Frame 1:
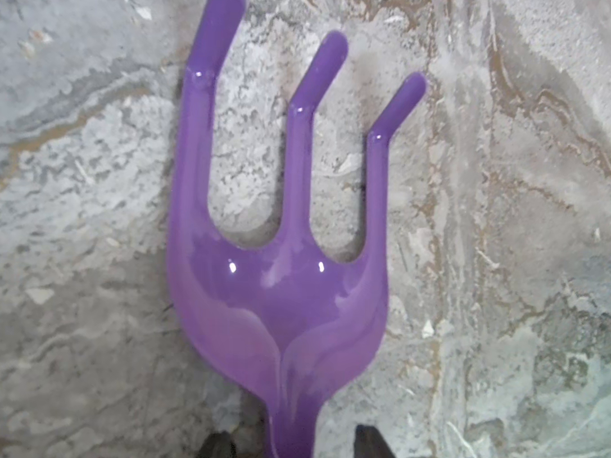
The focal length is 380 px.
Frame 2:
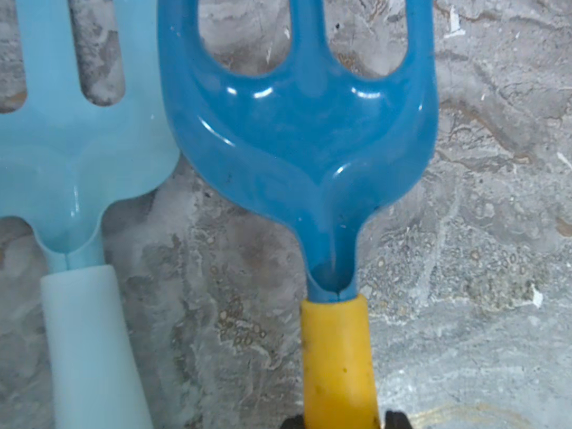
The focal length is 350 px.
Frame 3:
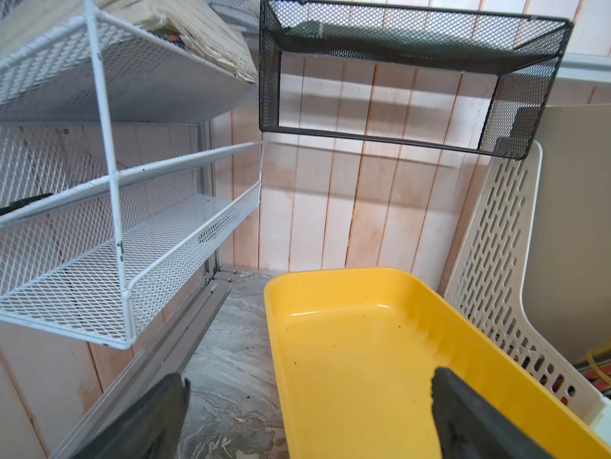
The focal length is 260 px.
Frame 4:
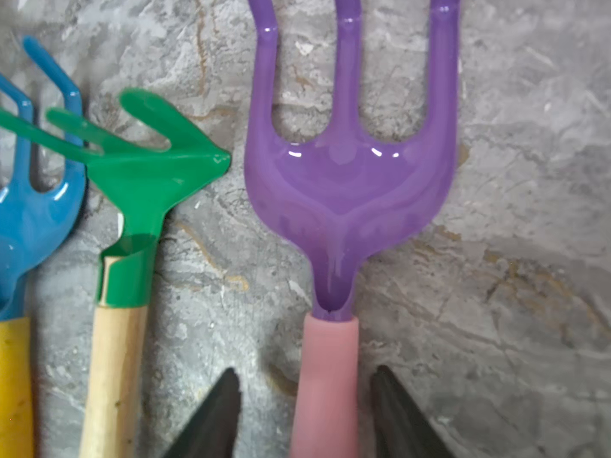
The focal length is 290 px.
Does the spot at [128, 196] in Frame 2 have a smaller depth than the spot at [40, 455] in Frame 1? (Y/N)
N
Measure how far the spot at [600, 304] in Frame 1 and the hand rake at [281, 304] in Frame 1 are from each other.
7.7 in
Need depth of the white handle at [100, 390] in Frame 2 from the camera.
4.2 in
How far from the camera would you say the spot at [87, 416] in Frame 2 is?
4.2 in
